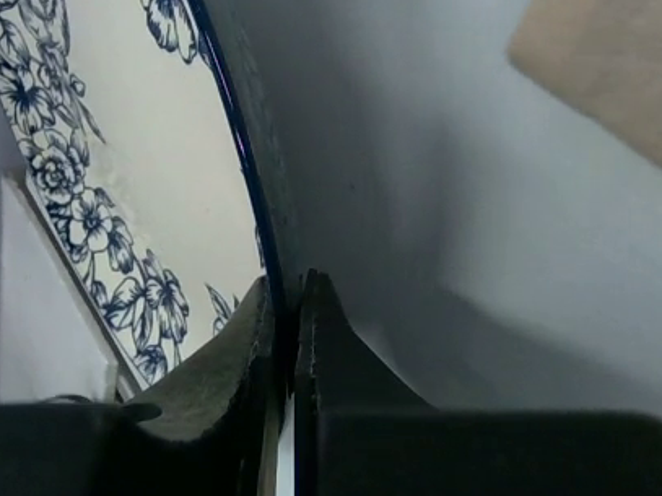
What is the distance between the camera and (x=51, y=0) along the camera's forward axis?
0.663ft

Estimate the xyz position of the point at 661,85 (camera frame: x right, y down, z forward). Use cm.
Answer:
(4.9, -2.4, 9.4)

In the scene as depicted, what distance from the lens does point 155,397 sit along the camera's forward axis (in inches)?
3.20

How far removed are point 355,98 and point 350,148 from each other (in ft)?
0.04

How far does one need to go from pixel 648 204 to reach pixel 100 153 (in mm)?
184

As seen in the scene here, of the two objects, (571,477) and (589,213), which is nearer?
(571,477)

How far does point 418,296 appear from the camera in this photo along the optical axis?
0.14 metres

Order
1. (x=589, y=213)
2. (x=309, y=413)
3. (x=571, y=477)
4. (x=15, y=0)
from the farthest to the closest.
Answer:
1. (x=15, y=0)
2. (x=589, y=213)
3. (x=309, y=413)
4. (x=571, y=477)

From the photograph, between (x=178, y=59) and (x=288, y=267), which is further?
(x=178, y=59)

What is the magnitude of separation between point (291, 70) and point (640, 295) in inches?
3.79

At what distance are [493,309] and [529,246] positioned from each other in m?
0.02

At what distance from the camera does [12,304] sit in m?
0.45

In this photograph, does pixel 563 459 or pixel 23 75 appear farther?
pixel 23 75

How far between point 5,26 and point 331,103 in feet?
0.50

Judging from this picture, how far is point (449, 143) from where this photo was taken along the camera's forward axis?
0.13 m

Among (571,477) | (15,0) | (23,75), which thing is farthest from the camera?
(23,75)

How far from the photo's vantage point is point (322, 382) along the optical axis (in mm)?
86

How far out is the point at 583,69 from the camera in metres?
0.10

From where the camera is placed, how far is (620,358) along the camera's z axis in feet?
0.36

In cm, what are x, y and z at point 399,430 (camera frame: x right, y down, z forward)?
(0.4, 0.9, 3.4)

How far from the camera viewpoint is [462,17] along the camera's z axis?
0.12 meters

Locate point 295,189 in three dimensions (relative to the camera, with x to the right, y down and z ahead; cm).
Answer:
(-1.0, -1.6, 17.0)

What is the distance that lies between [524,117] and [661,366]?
4.7 centimetres
